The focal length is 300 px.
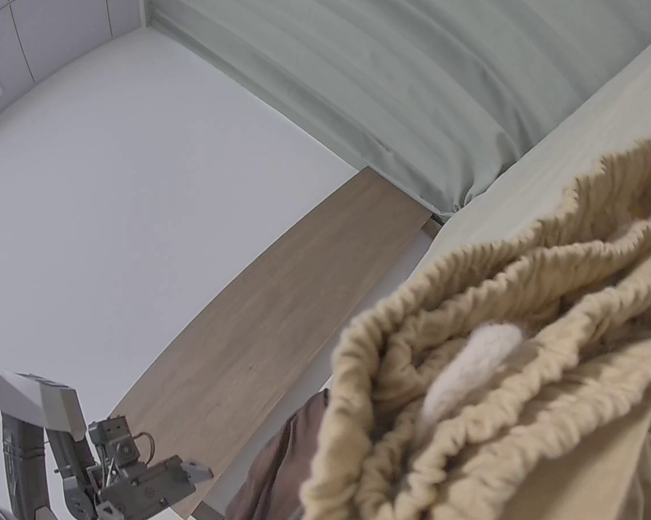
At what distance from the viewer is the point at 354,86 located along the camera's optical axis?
115.7 centimetres

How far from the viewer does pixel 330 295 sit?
1.08 metres

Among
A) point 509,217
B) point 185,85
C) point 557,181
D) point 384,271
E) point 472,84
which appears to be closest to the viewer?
point 557,181

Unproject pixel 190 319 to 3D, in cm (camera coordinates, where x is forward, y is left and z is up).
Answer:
(102.5, 47.9, -19.9)

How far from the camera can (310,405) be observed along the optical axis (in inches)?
20.87

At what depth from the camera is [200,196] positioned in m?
1.24

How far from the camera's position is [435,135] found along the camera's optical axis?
41.41 inches

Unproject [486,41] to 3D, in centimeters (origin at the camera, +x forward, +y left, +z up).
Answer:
(70.2, -44.5, 68.8)

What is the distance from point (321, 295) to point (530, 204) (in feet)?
2.56

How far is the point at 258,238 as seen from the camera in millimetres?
1196

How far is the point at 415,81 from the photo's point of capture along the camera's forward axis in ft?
3.17

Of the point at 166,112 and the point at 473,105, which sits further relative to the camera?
the point at 166,112

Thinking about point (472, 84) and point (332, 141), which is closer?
point (472, 84)

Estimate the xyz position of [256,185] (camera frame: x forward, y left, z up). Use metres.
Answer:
(1.301, 0.307, 0.322)

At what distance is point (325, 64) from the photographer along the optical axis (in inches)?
45.92

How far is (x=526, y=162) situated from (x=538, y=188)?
1.216ft

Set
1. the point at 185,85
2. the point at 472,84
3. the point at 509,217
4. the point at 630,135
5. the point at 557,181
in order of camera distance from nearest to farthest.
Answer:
1. the point at 630,135
2. the point at 557,181
3. the point at 509,217
4. the point at 472,84
5. the point at 185,85

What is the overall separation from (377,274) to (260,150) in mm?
808

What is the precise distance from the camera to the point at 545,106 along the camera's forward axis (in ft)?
2.29

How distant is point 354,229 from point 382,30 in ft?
2.51

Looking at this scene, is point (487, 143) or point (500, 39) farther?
point (487, 143)

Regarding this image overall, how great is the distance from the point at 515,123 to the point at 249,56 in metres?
1.31

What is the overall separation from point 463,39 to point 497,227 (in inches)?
27.99
